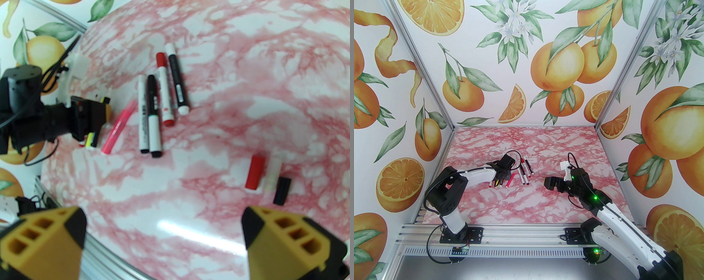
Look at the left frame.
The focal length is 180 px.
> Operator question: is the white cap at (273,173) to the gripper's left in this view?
no
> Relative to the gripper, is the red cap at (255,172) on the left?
no
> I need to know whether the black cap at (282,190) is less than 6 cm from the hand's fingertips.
no
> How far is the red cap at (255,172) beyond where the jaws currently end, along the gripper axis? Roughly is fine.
8 cm
